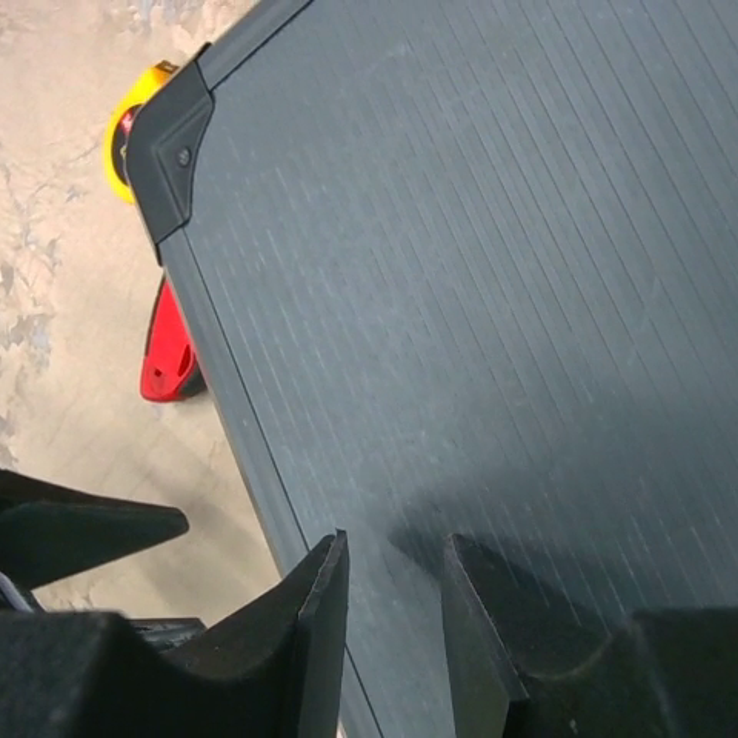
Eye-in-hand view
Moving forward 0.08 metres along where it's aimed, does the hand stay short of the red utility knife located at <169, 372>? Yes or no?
yes
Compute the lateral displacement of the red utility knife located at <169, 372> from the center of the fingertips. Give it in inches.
Maybe 4.3 inches to the left.
